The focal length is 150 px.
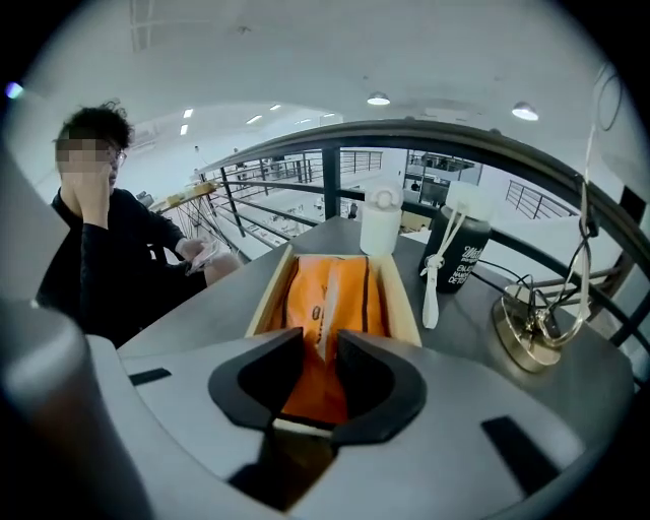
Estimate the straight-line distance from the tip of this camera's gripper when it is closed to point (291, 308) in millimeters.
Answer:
29

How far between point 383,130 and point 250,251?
5.166 ft

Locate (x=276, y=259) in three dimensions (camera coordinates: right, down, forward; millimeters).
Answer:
(-94, 3, 301)

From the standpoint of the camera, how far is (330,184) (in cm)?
55.8

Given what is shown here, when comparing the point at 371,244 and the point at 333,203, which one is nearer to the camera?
the point at 371,244

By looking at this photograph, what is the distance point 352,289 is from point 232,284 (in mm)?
223

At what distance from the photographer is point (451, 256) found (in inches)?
6.70

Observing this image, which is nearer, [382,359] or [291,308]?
[382,359]

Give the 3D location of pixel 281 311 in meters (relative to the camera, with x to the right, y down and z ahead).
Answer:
(-0.037, 0.047, 0.128)

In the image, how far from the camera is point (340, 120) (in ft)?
12.77

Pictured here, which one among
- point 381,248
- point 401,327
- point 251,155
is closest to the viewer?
point 401,327

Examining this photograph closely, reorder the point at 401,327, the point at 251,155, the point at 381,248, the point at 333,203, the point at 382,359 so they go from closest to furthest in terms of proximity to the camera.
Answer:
the point at 382,359, the point at 401,327, the point at 381,248, the point at 333,203, the point at 251,155

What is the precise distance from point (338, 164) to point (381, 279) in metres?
0.52

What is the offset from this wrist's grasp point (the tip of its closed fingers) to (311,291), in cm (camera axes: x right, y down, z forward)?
(-0.4, -2.4, 2.2)

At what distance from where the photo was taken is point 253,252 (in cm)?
153.1

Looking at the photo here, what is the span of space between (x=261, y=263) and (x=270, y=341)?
228 mm

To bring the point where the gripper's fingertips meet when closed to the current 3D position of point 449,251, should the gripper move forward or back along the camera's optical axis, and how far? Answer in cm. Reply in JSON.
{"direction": "forward", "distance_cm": 6.3}

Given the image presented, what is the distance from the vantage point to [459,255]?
6.42 inches

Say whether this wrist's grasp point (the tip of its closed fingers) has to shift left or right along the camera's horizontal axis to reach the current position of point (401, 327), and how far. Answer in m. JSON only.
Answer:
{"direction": "right", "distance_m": 0.067}

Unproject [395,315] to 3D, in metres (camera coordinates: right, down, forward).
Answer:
(0.060, 0.048, 0.118)

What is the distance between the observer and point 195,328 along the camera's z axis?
177mm

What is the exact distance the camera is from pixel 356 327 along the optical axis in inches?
4.84

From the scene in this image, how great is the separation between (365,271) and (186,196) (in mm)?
1935

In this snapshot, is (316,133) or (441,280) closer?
(441,280)

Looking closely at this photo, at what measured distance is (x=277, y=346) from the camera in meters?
0.08

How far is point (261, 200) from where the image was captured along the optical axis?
10.762ft

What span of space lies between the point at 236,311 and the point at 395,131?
0.53m
